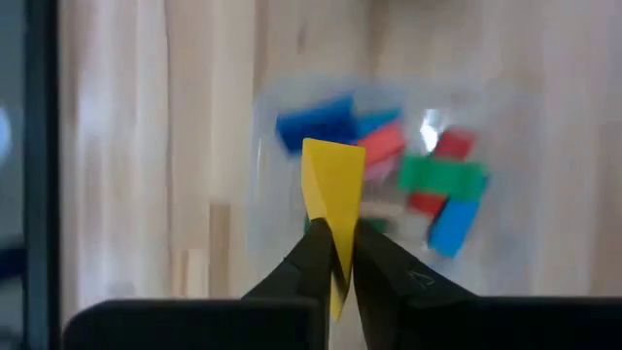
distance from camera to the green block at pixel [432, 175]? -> About 10.2 in.
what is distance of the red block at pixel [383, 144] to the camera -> About 10.4 in.
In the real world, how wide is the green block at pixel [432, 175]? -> About 1.1 in.
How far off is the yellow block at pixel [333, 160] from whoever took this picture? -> About 4.8 in.
